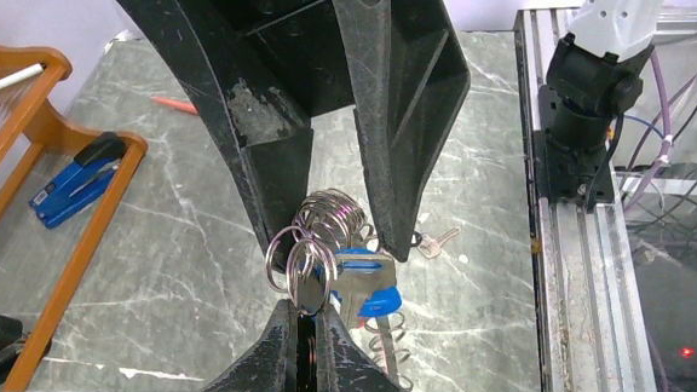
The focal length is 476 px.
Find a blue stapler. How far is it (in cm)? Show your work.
Position in the image: (75, 179)
Edges: (41, 221), (124, 143)
Size in pixels = √((124 - 41)² + (221 - 143)²) = 114 px
Real size ≈ 15.1 cm
Depth = focal length · real size / size in pixels = 476 · 15.1 / 114 = 63.0 cm
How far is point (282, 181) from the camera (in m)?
0.181
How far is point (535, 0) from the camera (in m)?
0.739
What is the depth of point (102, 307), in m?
0.562
